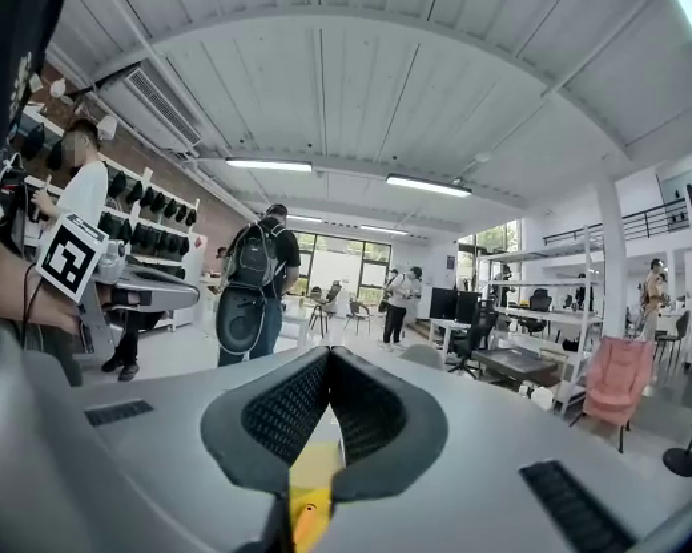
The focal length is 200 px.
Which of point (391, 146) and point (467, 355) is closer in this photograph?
point (391, 146)

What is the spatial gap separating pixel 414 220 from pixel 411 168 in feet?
6.554

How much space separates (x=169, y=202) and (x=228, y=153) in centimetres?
119.6

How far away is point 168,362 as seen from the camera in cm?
164.9

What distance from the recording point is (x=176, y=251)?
2239mm

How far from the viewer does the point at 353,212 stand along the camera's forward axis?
14.714 ft

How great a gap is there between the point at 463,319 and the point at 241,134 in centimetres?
421.9

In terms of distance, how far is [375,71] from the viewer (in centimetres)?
115.9

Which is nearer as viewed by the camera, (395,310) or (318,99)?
(318,99)

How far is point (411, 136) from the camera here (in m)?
1.951

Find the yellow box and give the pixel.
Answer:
[318, 467]

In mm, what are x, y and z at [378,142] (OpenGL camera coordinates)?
(436, 1661, -2175)

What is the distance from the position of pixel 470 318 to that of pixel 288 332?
2.574m

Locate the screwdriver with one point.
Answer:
[308,512]

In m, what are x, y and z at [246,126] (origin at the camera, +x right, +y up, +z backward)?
(-1.284, 1.928, -1.989)

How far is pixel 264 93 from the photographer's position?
4.763ft

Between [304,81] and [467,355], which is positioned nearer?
[304,81]

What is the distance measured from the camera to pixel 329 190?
384.4 cm

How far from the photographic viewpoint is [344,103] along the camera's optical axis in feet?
5.170
